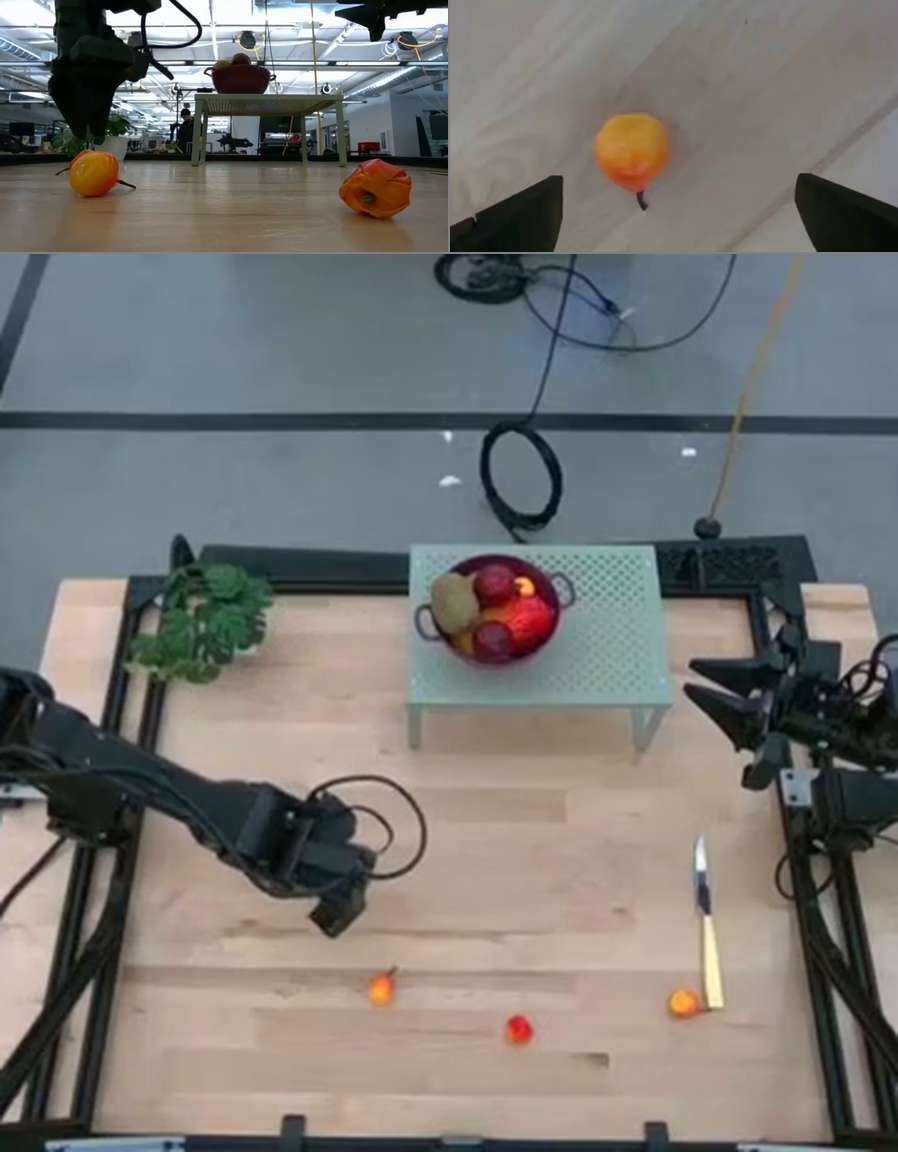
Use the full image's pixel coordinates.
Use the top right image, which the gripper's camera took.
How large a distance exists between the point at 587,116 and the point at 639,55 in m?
0.04

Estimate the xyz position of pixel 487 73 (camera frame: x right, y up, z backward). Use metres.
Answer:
(-0.084, 0.024, -0.140)

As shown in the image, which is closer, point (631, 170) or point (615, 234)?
point (631, 170)

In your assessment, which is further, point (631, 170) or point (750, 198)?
point (750, 198)

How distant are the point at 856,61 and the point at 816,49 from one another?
2.0 centimetres

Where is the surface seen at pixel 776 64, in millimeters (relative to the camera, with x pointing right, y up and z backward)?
(46, 28, -150)

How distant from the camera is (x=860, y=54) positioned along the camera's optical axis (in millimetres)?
153

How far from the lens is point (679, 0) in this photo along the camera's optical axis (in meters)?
0.14

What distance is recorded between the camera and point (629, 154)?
0.13 meters

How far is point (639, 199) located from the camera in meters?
0.16

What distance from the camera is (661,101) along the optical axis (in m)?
0.15

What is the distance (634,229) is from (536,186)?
8.1 cm

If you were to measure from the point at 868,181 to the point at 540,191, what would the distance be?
6.12 inches

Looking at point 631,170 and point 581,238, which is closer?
point 631,170

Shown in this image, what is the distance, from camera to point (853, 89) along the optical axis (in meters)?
0.16

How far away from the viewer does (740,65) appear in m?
0.15

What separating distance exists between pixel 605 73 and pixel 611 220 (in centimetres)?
7.3

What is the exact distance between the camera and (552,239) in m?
0.09

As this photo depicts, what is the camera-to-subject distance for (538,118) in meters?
0.15

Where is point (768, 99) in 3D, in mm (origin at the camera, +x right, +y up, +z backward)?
(43, 12, -153)

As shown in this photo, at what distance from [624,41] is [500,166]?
85mm
